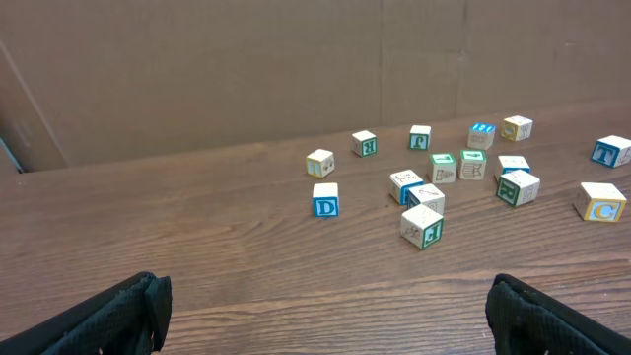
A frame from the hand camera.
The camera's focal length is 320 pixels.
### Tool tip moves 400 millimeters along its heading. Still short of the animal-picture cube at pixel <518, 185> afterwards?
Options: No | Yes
No

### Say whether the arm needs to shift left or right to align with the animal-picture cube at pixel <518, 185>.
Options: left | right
right

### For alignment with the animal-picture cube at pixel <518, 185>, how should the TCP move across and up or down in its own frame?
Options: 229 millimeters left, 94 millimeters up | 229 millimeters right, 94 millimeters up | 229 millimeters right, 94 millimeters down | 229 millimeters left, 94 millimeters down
229 millimeters right, 94 millimeters down

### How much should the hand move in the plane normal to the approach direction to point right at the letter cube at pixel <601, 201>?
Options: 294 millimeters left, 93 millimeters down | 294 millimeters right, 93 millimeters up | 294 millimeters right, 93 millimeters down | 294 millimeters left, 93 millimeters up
294 millimeters right, 93 millimeters down

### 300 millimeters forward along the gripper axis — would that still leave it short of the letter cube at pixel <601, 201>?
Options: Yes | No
No

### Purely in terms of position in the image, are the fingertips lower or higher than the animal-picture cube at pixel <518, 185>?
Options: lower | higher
lower

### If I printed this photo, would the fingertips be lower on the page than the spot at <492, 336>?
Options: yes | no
no

